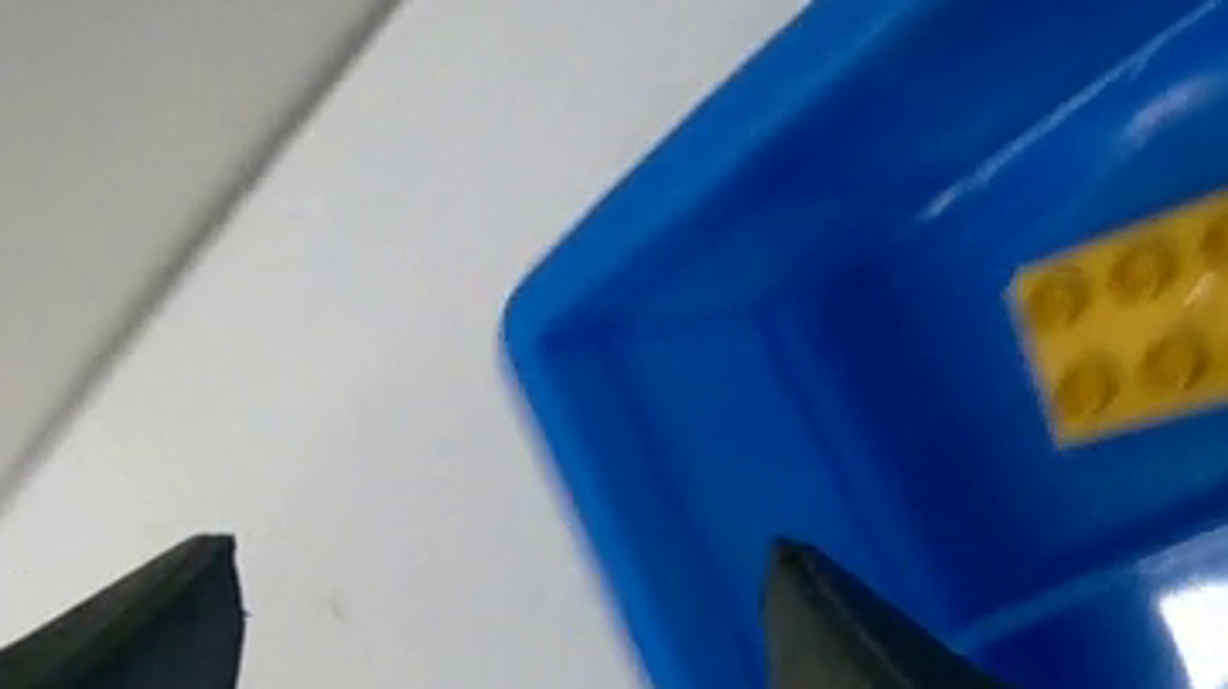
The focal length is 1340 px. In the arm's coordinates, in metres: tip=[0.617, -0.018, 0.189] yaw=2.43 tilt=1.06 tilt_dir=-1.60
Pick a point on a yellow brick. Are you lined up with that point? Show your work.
Yellow brick: at (1226, 288)
Where the gripper would land if it went straight down: (1144, 434)
Offset right in the image ≈ 0.021 m
Offset up in the image ≈ 0.029 m
Image right, in the arm's axes = (cos(yaw), sin(yaw)) = (cos(2.43), sin(2.43)) = (-0.757, 0.653)
Image up, in the arm's axes = (-sin(yaw), cos(yaw)) = (-0.653, -0.757)
Move = offset right × image right + offset up × image up = 0.021 × (-0.757, 0.653) + 0.029 × (-0.653, -0.757) = (-0.035, -0.008) m
Goal = tip + move = (0.617, -0.018) + (-0.035, -0.008) = (0.582, -0.026) m
Distance to move = √((-0.035)² + (-0.008)²) = 0.036 m
Lined up (within 0.02 m)? 0.036 ≥ 0.02, so no
